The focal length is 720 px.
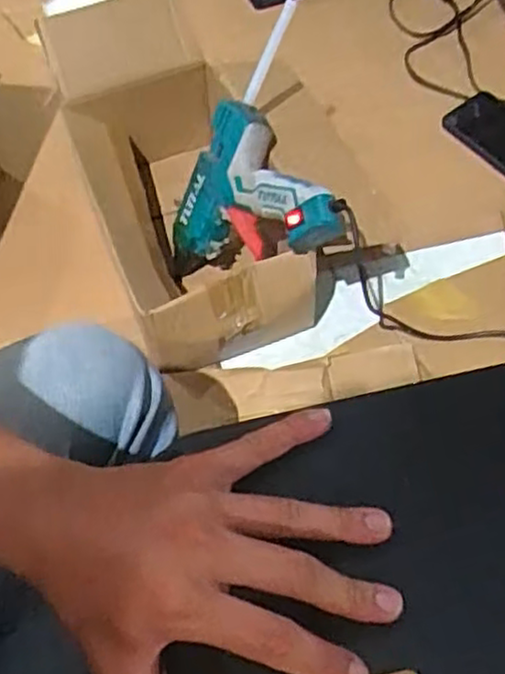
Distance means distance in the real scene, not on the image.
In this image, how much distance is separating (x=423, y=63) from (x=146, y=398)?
0.733 meters

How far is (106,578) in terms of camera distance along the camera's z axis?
307mm

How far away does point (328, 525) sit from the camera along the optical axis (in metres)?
0.328

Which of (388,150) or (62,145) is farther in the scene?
(388,150)

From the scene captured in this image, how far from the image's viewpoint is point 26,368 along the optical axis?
0.468 meters

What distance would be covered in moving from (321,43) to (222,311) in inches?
21.04

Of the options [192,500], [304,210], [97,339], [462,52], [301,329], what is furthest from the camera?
[462,52]

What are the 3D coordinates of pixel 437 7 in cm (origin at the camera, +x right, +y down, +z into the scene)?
(26.6, -47.1, 107.6)

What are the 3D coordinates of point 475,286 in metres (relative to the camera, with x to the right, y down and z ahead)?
(0.246, -0.055, 0.803)

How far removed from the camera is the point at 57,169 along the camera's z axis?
0.860 m

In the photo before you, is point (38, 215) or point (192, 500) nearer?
point (192, 500)

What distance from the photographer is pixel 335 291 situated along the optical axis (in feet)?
2.707

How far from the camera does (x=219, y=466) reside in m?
0.341

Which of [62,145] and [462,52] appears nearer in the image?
[62,145]

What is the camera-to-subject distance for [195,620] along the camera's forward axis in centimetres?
28.4

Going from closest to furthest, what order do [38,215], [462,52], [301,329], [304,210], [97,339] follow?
[97,339], [304,210], [301,329], [38,215], [462,52]

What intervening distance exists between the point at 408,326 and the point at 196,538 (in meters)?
0.488

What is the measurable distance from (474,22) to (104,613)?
1.004m

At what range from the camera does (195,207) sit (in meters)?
0.772

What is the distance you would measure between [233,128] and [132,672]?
567 millimetres

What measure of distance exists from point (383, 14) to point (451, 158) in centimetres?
28.4

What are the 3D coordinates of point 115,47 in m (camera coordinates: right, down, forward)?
(-0.160, -0.336, 0.863)

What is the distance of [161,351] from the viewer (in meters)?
0.721
